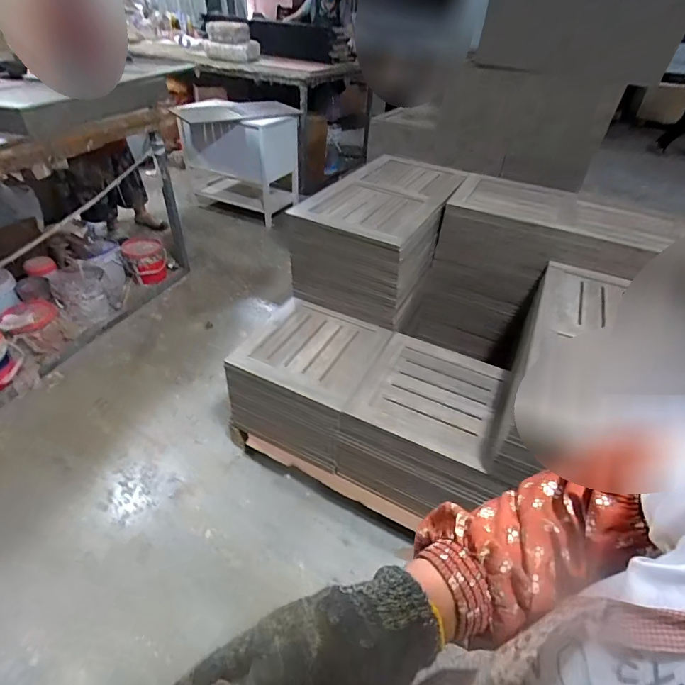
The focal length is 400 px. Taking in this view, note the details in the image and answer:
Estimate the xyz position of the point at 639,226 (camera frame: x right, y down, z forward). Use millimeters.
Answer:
(980, -383, 1331)

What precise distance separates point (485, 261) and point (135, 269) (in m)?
1.605

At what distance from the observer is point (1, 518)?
1111mm

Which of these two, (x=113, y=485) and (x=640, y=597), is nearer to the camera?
(x=640, y=597)

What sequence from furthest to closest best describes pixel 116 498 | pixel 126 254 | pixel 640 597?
pixel 126 254 → pixel 116 498 → pixel 640 597

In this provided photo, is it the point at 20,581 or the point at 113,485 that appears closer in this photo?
the point at 20,581

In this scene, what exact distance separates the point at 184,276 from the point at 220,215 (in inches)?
26.11

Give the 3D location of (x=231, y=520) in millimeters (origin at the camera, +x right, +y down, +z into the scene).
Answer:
(-337, 541, 1221)

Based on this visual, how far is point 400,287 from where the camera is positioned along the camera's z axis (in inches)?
47.47

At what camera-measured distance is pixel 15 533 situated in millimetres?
1089

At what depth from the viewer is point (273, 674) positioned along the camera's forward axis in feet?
0.635

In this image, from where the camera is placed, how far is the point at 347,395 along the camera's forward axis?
108.0cm

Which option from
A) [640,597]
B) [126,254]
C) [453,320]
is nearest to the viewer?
[640,597]

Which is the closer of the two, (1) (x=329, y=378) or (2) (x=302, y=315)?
(1) (x=329, y=378)

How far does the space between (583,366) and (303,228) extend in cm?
86.6

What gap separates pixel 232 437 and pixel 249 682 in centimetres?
128.5

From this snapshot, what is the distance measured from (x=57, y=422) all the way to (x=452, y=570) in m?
1.555

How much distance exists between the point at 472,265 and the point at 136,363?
1.385 meters

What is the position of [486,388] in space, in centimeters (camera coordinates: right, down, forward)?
(40.4, 13.1, 113.4)

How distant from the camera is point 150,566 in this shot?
3.576 feet

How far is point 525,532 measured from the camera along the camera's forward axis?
28.2cm

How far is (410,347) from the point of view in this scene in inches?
48.77

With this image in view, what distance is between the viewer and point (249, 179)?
8.385 ft
